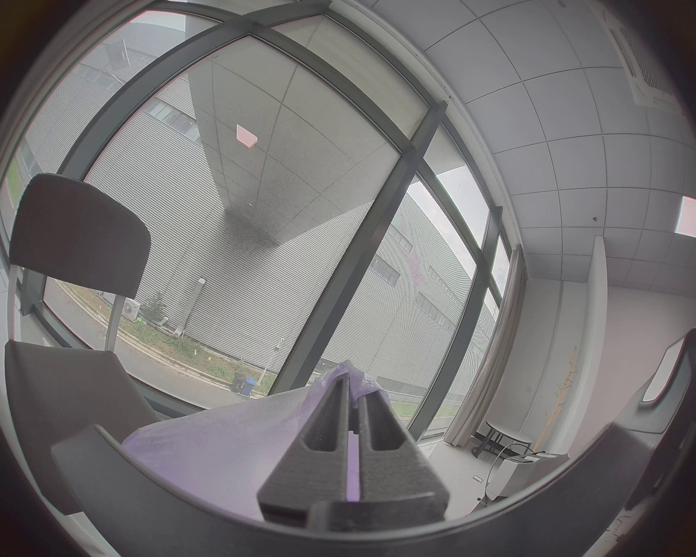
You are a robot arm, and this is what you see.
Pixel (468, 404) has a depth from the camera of 1.7 meters.
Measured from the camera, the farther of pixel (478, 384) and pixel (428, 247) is pixel (478, 384).
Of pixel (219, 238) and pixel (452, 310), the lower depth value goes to pixel (219, 238).
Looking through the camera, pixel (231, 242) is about 0.7 meters away.
